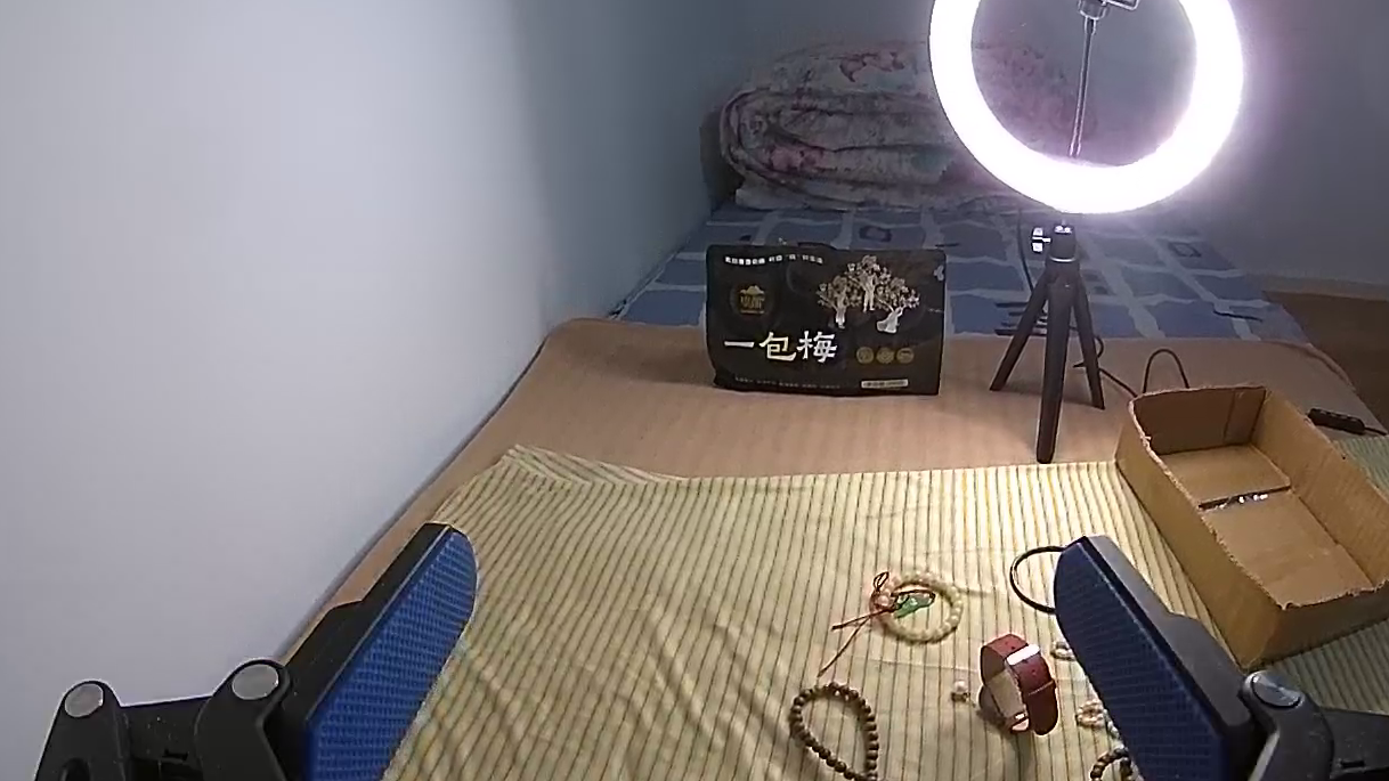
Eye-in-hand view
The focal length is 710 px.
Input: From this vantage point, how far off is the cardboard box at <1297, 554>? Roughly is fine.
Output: Its depth is about 40 cm.
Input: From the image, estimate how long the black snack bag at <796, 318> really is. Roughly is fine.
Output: I'd say 24 cm.
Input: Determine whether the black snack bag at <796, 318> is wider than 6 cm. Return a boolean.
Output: True
